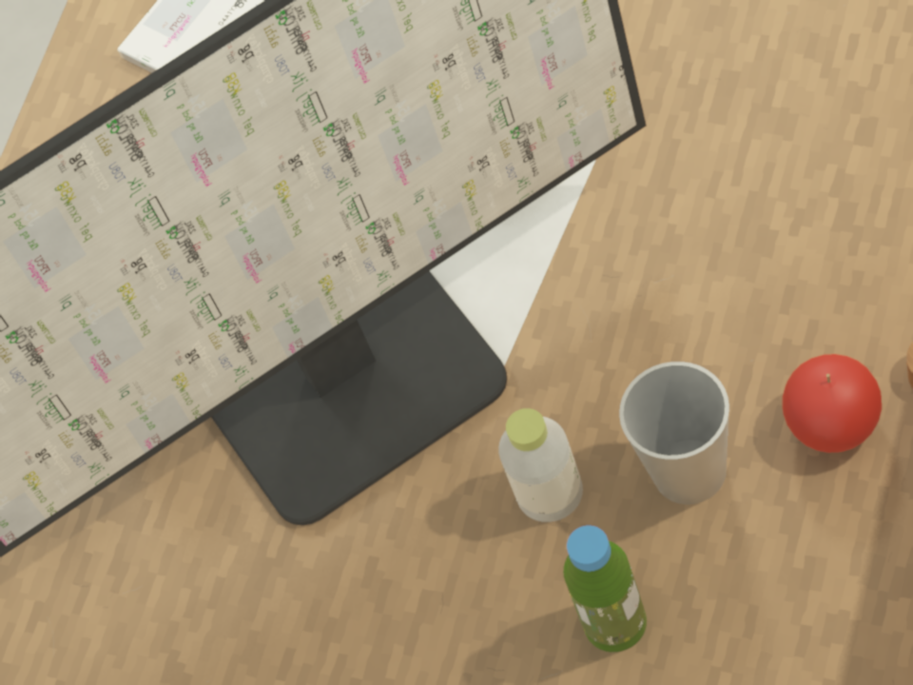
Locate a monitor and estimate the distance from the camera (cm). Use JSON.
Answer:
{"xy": [285, 242], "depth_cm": 184.4}

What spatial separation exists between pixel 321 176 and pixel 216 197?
0.298ft

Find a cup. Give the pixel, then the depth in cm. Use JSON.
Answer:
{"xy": [679, 425], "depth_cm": 194.8}

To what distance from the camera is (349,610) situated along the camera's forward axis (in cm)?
195.3

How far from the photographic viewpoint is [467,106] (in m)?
1.851

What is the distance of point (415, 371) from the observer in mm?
2036

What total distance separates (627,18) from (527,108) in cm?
31.9

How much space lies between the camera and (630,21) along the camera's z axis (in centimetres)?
218.0

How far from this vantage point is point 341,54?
1726 mm

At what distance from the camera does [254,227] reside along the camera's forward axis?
71.28 inches

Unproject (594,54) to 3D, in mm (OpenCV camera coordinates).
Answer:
(106, -220, 1896)

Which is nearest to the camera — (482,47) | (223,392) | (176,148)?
(176,148)

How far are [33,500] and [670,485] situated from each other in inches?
19.21

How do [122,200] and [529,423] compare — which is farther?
[529,423]

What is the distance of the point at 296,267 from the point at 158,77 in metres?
0.275

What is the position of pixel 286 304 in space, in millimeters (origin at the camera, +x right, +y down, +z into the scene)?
(-130, -29, 1902)

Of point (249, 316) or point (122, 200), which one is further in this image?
point (249, 316)

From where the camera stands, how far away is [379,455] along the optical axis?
6.574 feet

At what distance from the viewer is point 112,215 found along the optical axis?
1710 millimetres
